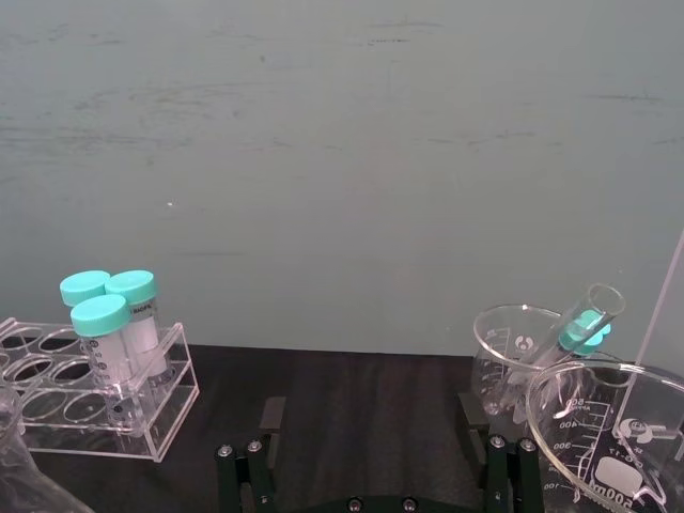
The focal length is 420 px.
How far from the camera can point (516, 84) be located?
0.56 m

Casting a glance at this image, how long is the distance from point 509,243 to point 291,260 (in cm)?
35.0

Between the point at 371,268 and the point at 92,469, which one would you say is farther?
the point at 371,268

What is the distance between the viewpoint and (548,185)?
61.6 cm

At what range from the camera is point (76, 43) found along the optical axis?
1.902 feet

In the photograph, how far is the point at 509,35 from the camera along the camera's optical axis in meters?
0.54

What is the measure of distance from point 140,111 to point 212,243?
0.22 m

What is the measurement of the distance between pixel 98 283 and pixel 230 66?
39.2 centimetres

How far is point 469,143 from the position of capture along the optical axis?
0.60m

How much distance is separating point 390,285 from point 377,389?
34.0cm

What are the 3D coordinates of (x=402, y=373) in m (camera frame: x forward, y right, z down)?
(0.394, 0.057, 0.109)

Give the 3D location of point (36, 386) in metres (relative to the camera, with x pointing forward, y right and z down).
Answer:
(0.313, -0.229, 0.097)

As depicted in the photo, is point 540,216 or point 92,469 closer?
point 92,469

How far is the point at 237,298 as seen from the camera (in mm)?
742

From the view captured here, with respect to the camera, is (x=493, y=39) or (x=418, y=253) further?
(x=418, y=253)

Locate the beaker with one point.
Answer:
(19,470)

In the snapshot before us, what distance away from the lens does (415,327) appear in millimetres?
739

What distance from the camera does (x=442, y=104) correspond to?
22.73 inches
